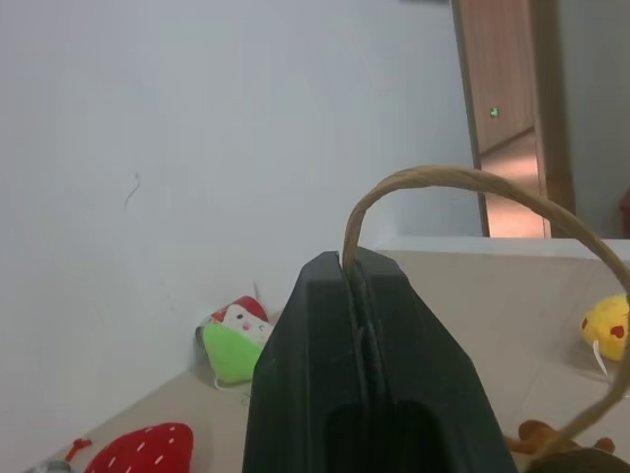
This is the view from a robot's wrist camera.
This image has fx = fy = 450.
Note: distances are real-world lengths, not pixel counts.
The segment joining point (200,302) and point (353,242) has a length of 54.5 centimeters.
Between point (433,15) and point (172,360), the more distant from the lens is point (433,15).
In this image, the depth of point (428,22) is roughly 104.9 centimeters.
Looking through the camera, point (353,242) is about 8.9 centimeters away.
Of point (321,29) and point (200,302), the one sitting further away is point (321,29).
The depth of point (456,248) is 82.3 centimeters.
